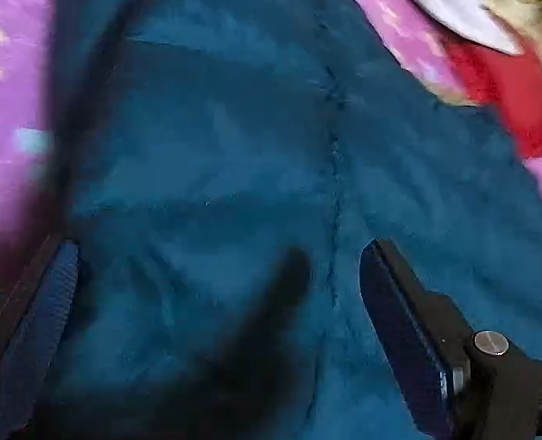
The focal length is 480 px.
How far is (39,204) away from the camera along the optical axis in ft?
0.591

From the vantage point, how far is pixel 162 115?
13.7cm

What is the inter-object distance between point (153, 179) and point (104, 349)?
1.93 inches

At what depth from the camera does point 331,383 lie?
14.2 centimetres

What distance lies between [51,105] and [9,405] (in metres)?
0.160

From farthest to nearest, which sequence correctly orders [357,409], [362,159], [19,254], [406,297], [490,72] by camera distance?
1. [490,72]
2. [362,159]
3. [19,254]
4. [357,409]
5. [406,297]

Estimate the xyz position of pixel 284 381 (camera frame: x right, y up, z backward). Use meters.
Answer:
(0.005, -0.047, -0.136)

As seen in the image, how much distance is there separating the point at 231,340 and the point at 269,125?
0.072 m

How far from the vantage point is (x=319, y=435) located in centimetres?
13.5

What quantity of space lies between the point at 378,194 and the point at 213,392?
0.105 metres

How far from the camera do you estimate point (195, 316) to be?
0.426 feet

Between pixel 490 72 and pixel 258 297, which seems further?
pixel 490 72

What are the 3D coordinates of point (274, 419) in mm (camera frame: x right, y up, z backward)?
(2, -58, -131)

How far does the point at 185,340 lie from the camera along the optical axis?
0.127 m

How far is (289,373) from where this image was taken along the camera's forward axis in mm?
137

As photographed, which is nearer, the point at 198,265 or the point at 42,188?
the point at 198,265

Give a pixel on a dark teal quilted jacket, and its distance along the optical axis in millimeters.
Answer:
(265, 163), 153 millimeters

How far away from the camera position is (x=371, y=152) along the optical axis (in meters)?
0.197
